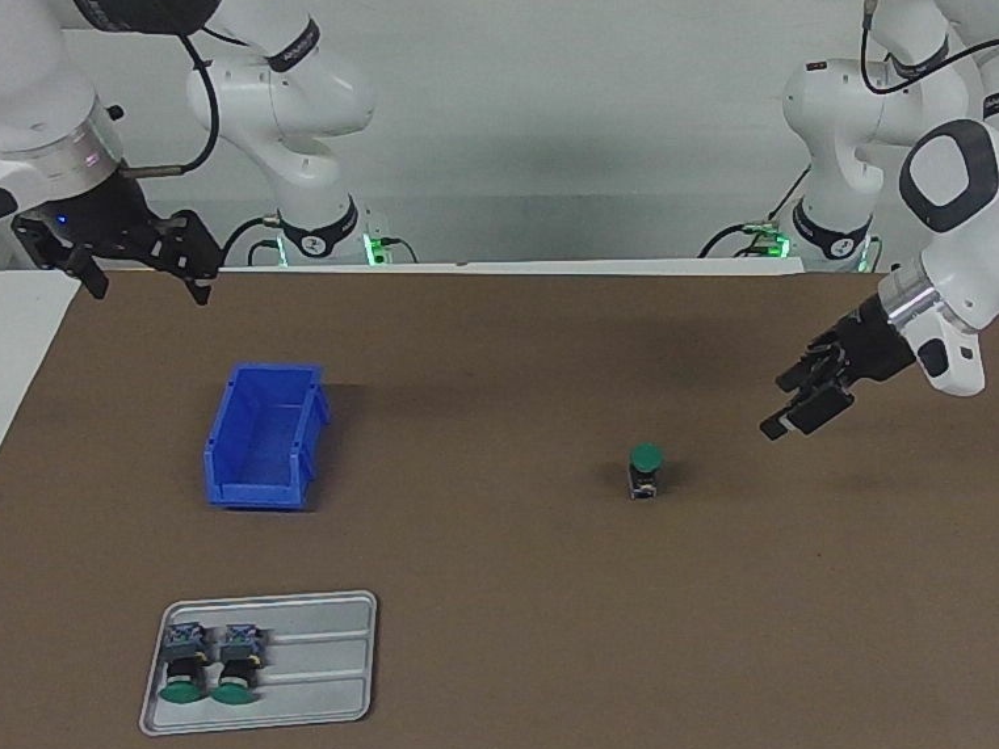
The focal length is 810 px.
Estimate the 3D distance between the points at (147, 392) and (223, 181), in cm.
91.5
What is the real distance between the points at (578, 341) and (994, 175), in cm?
61.0
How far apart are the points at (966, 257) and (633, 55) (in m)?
1.137
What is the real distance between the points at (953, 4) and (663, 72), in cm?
94.9
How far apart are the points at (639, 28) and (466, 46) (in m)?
0.340
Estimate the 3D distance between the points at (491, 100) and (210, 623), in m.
1.220
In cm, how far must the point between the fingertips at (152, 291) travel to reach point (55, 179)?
19.1
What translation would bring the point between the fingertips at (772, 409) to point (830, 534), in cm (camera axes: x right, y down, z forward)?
10.2, 14.9, 12.6
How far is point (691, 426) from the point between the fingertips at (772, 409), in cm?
22.6
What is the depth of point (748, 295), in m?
1.226
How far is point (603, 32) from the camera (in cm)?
157.1
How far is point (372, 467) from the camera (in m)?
1.034
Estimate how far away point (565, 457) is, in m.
1.048
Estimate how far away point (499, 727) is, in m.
0.848
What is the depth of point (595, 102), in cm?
169.8
